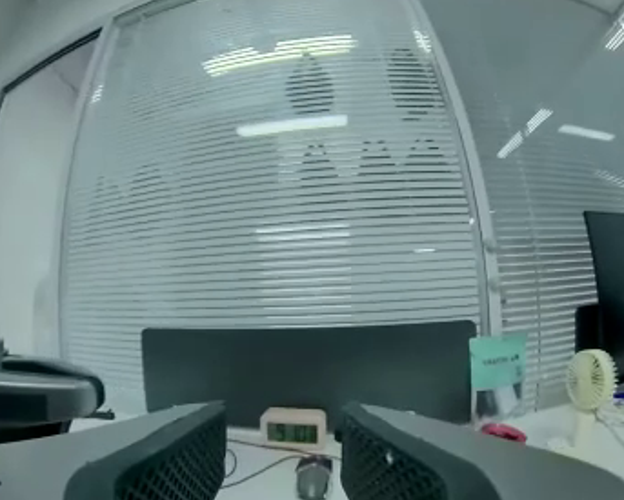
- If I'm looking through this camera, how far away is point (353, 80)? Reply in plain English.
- Roughly 0.782 m.
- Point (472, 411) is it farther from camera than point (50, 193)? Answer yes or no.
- no
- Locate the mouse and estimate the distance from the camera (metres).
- (313, 480), 0.345 m
